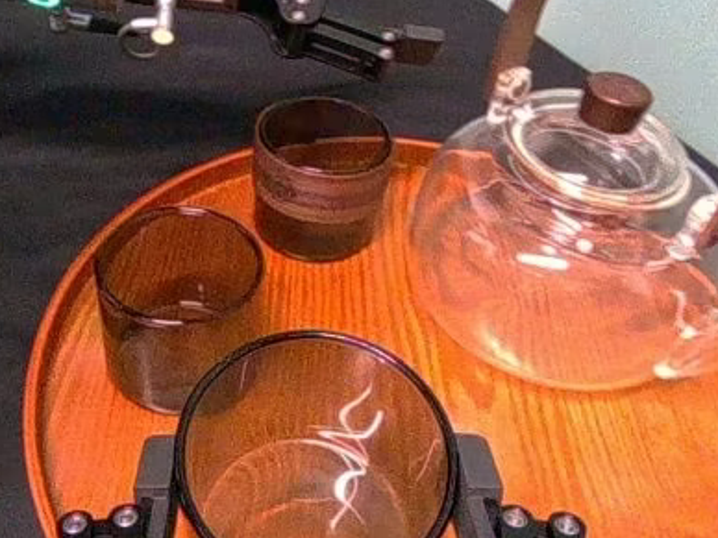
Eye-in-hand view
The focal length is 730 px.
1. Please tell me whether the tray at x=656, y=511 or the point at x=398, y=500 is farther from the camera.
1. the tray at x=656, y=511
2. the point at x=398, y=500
1
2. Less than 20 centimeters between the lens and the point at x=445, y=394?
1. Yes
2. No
2
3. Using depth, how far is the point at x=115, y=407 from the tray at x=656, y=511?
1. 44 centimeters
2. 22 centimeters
2
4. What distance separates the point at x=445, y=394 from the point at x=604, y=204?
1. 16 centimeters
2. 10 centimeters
2
